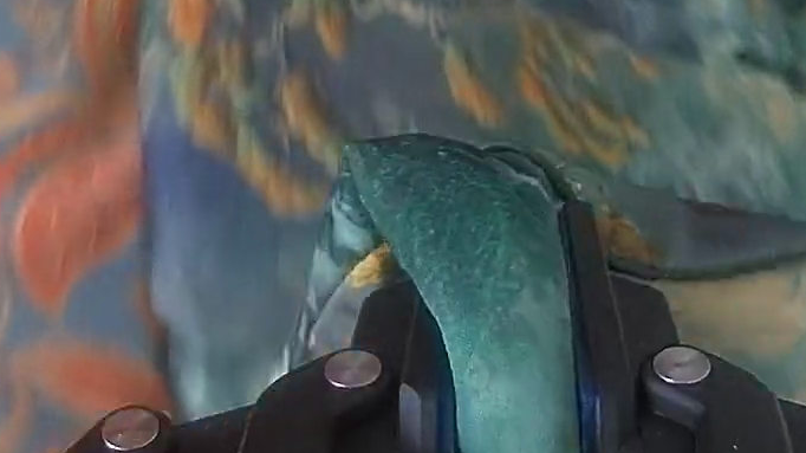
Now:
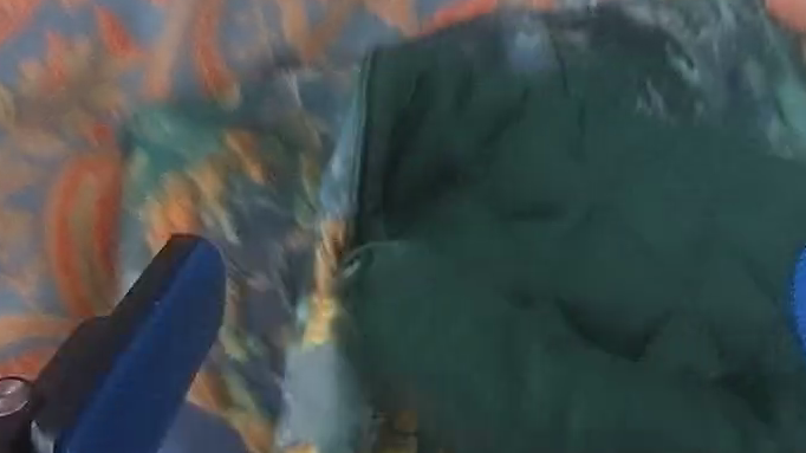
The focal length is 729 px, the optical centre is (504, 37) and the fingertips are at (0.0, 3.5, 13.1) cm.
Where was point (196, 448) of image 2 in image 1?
[206, 185]
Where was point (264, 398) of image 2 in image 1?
[267, 143]
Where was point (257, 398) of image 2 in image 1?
[261, 143]
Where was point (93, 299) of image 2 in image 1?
[119, 78]
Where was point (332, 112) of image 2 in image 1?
out of view
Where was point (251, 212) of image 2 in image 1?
out of view
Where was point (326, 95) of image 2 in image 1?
out of view
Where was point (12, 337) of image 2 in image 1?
[46, 108]
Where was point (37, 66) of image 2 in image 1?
out of view
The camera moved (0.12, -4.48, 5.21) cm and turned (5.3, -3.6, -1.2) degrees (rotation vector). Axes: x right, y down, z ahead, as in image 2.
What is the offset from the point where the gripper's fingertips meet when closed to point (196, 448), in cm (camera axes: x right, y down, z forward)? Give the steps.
Same point in image 1: (206, 185)
Lens distortion: too large to triangulate
Estimated depth ≈ 16.2 cm
Right of the camera ≈ -8.3 cm
Down from the camera ≈ 11.2 cm
Offset = (right, down, depth) - fingertips = (-8.3, 11.2, 16.2) - (0.0, 3.5, 13.1) = (-8.3, 7.7, 3.1) cm
Is that point where the fingertips would close? no
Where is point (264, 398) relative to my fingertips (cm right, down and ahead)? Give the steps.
Same point in image 1: (267, 143)
Lens distortion: too large to triangulate
Estimated depth ≈ 17.2 cm
Right of the camera ≈ -6.5 cm
Down from the camera ≈ 9.7 cm
Offset = (right, down, depth) - fingertips = (-6.5, 9.7, 17.2) - (0.0, 3.5, 13.1) = (-6.5, 6.2, 4.1) cm
Is that point where the fingertips would close? no
